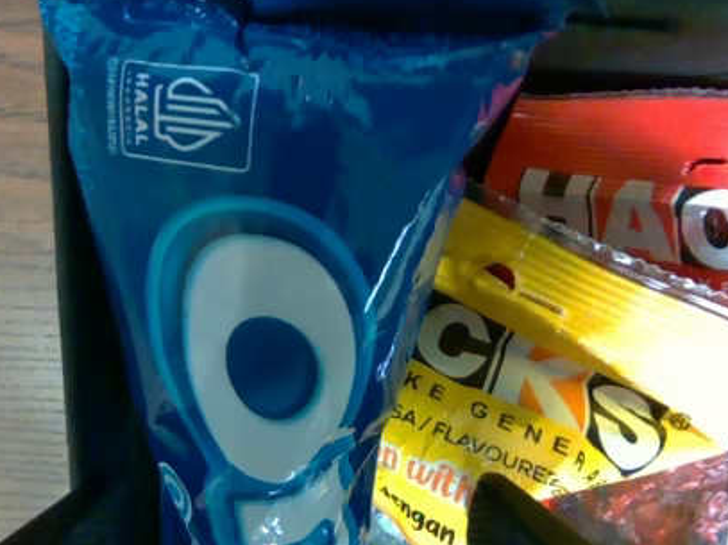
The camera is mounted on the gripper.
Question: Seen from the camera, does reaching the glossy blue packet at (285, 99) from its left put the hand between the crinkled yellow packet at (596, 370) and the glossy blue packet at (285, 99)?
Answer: No

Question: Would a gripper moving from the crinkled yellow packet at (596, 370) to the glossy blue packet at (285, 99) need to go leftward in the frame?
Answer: Yes

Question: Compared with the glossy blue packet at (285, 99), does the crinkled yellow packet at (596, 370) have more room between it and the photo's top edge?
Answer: Yes

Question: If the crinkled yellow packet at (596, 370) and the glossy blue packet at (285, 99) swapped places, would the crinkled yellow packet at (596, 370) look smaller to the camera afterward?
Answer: No

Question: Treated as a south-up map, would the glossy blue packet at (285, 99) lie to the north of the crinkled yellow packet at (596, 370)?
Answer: No

